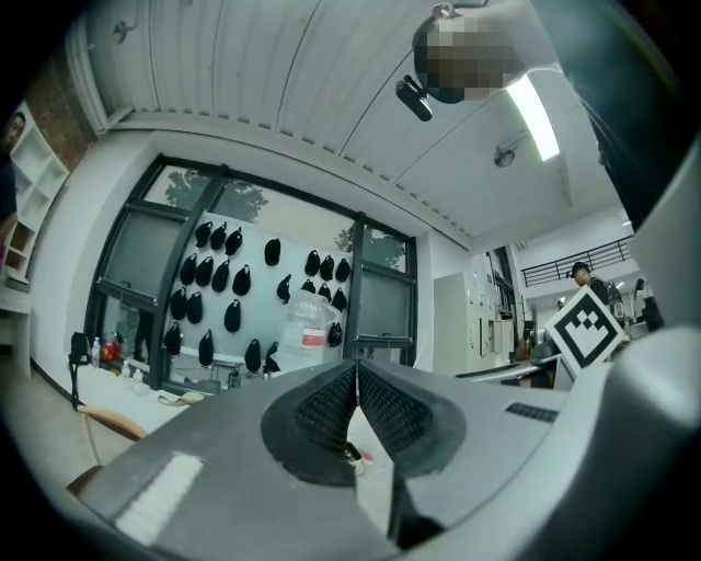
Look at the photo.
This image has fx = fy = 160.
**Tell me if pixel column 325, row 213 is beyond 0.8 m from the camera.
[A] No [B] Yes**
[B]

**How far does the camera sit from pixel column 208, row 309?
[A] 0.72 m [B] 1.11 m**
[B]

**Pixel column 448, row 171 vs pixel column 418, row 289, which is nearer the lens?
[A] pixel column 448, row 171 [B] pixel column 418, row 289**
[A]

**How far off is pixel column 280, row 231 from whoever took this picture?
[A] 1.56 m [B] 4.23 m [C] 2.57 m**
[A]

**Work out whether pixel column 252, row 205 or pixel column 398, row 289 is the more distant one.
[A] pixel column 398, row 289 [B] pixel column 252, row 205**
[A]

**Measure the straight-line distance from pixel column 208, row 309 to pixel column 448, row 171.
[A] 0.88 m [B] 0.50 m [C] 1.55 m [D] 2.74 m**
[D]

